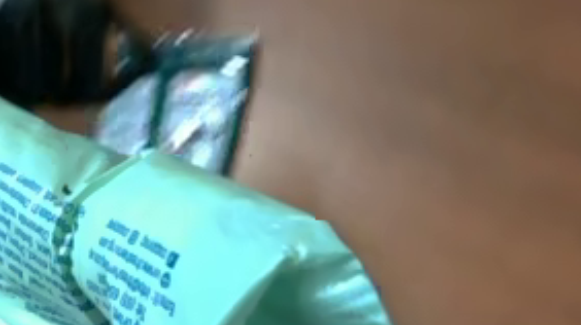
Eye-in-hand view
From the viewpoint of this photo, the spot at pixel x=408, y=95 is fifty-four centimetres away.
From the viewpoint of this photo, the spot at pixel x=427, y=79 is fifty-four centimetres away.
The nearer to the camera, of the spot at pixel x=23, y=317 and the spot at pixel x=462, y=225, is the spot at pixel x=23, y=317.
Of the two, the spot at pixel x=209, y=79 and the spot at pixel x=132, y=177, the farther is the spot at pixel x=209, y=79.
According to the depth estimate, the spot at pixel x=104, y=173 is nine centimetres from the camera.
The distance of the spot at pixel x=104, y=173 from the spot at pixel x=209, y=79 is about forty-nine centimetres.
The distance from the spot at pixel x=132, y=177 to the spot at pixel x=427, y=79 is forty-seven centimetres.
